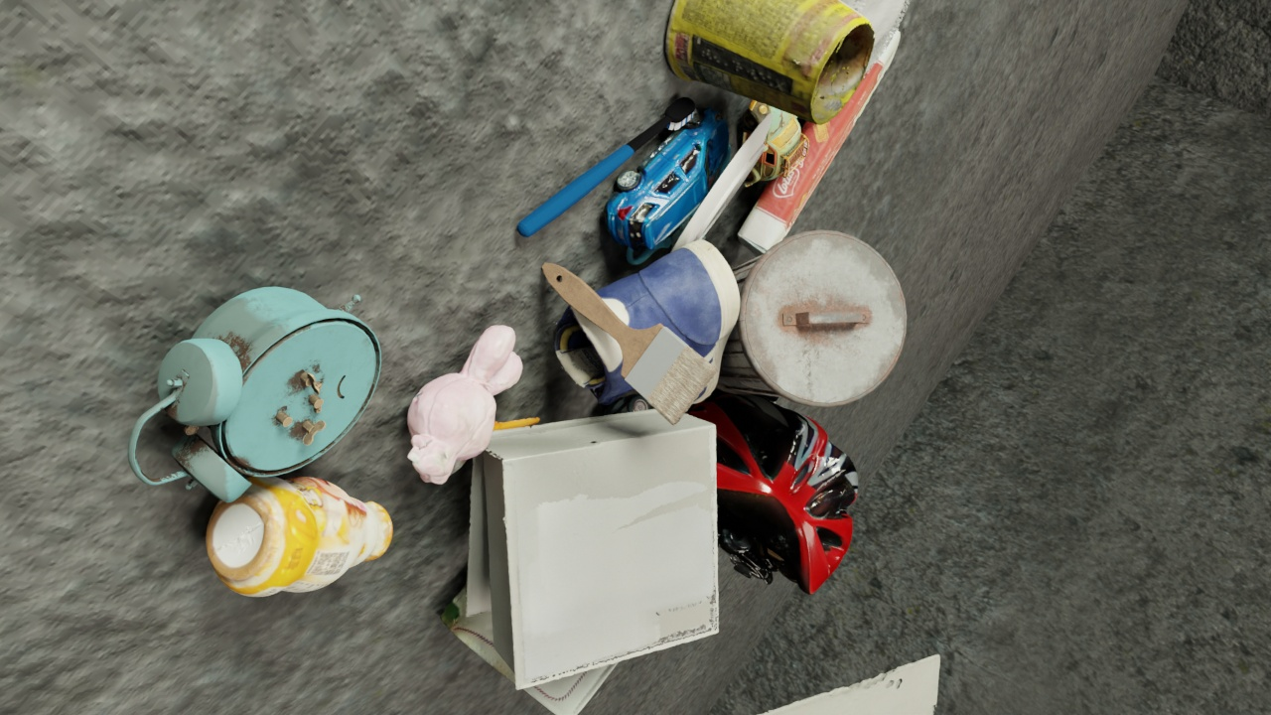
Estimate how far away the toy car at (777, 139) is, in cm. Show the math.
Opposite edges: (752, 100), (752, 186)
Actual size parallel to the image plane ≈ 7.1 cm
Apparent size = 186 - 100 = 86 px
Focal length ≈ 910 px
Distance from the camera = focal length × actual size / apparent size = 910 × 7.1 / 86 = 75.1 cm
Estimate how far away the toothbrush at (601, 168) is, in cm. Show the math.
Opposite edges: (518, 233), (692, 99)
Actual size parallel to the image plane ≈ 14.5 cm
Apparent size = √((692 - 518)² + (233 - 99)²) = 220 px
Distance from the camera = focal length × actual size / apparent size = 910 × 14.5 / 220 = 60.0 cm
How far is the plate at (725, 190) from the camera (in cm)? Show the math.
Opposite edges: (776, 115), (684, 246)
Actual size parallel to the image plane ≈ 12.1 cm
Apparent size = √((776 - 684)² + (246 - 115)²) = 160 px
Distance from the camera = focal length × actual size / apparent size = 910 × 12.1 / 160 = 68.8 cm
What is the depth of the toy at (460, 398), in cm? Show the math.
Opposite edges: (408, 458), (520, 356)
Actual size parallel to the image plane ≈ 9.7 cm
Apparent size = √((520 - 408)² + (458 - 356)²) = 151 px
Distance from the camera = focal length × actual size / apparent size = 910 × 9.7 / 151 = 58.5 cm
